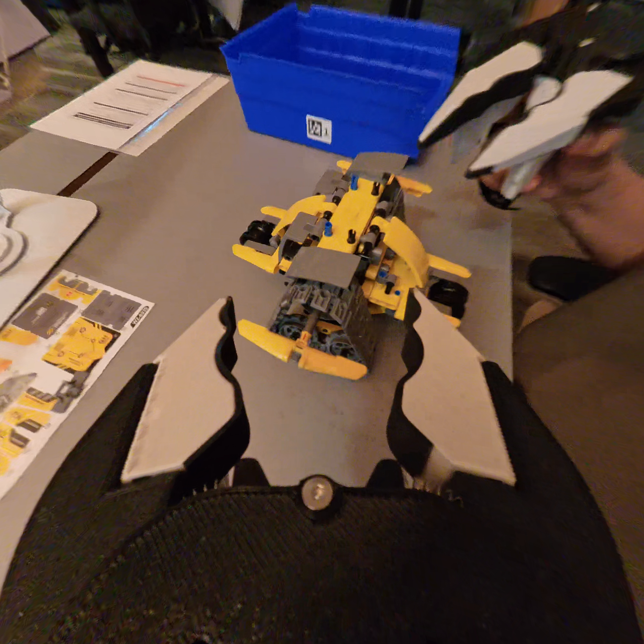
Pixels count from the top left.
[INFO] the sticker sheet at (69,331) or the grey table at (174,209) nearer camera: sticker sheet
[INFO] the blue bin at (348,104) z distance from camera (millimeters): 351
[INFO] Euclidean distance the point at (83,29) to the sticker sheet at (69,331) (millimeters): 2461
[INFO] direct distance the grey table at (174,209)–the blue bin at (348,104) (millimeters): 267
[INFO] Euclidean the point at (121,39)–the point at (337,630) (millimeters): 2349
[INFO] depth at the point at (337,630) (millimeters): 37
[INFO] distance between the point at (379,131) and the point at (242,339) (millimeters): 330
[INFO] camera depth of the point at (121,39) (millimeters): 1439
